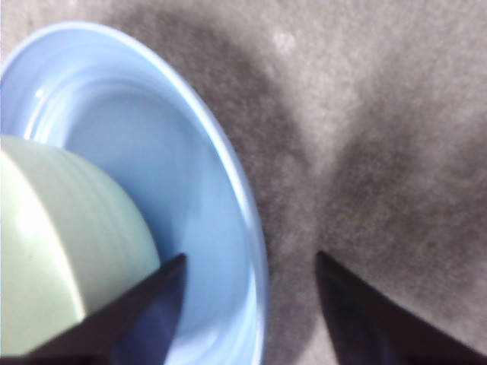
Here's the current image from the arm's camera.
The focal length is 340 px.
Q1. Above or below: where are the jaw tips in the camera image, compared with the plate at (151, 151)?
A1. Below.

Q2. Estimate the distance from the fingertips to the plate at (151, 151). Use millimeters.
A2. 70 mm.

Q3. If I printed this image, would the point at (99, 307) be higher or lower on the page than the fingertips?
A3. Lower.

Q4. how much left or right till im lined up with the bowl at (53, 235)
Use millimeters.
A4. 57 mm to the left.

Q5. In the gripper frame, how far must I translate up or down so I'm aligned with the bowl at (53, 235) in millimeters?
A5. 22 mm up.

